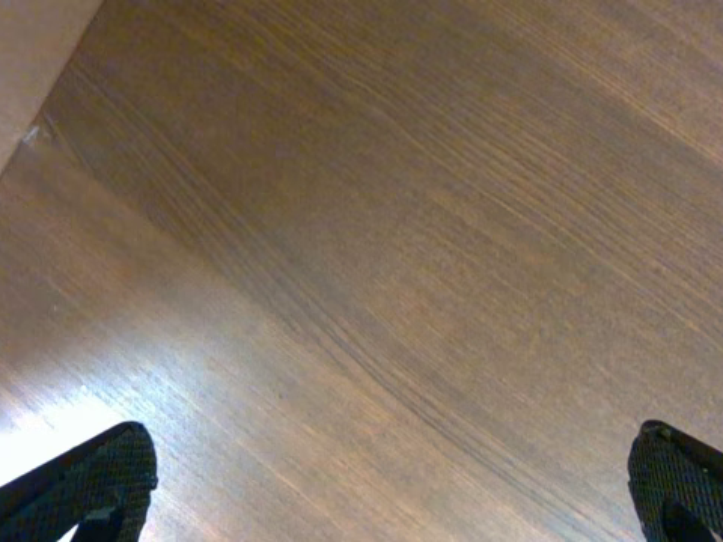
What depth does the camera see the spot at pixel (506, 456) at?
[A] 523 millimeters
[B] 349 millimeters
[B]

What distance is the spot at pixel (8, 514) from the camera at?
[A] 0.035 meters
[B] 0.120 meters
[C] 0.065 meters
[C]

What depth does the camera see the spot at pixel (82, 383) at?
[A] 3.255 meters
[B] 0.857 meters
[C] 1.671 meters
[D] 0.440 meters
[D]

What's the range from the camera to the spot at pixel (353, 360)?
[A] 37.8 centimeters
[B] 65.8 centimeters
[A]

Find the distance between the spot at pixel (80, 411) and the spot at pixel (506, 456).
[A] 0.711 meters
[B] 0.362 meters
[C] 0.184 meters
[B]

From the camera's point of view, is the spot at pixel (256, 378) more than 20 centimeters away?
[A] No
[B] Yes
[B]

